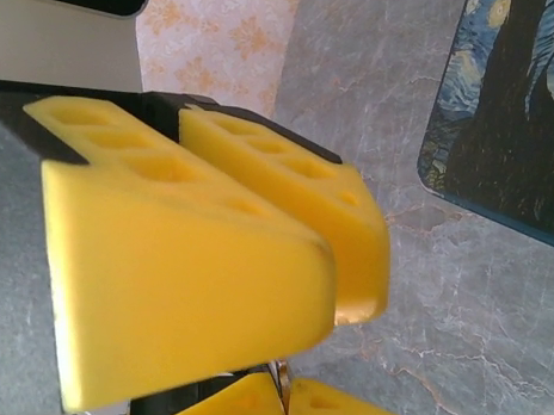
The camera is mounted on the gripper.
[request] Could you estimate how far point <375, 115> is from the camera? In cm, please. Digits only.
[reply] 37.4
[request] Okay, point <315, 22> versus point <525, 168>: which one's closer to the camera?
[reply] point <525, 168>
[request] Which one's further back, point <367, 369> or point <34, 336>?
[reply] point <367, 369>
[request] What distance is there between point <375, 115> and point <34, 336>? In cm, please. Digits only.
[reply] 34.0
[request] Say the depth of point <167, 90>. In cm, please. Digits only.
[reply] 65.5
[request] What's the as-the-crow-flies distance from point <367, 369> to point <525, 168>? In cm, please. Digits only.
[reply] 22.9
